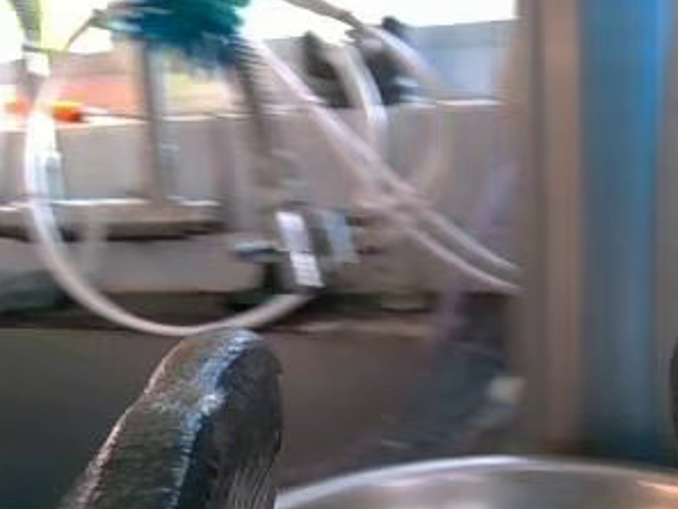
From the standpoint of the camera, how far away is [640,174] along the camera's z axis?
0.876 feet

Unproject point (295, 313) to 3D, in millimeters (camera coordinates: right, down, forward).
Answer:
(-29, 39, 606)

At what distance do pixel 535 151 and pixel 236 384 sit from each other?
0.225m

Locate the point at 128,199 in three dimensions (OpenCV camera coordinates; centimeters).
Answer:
(-15.5, -4.0, 68.6)

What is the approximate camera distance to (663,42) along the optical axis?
25.6 cm

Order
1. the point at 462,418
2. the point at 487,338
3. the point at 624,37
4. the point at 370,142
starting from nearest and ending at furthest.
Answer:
1. the point at 624,37
2. the point at 462,418
3. the point at 487,338
4. the point at 370,142

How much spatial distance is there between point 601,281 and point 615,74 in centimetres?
6.3

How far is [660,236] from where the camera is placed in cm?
26.8

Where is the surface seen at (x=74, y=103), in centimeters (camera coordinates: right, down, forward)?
(-19.5, -11.1, 68.8)

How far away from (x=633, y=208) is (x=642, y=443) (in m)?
0.075

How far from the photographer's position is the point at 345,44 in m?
0.632

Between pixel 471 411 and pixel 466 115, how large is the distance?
0.802 feet

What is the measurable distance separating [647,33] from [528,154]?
0.177 ft

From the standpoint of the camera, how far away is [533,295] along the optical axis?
304 mm

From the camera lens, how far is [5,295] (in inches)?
27.01

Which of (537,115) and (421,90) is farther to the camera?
(421,90)

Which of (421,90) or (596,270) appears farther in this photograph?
(421,90)

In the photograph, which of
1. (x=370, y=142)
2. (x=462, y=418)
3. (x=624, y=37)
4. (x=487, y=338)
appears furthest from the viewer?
(x=370, y=142)

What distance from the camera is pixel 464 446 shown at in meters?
0.365

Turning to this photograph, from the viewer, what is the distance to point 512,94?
11.61 inches

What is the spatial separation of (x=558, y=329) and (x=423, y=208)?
0.607ft

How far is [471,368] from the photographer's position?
1.513 ft
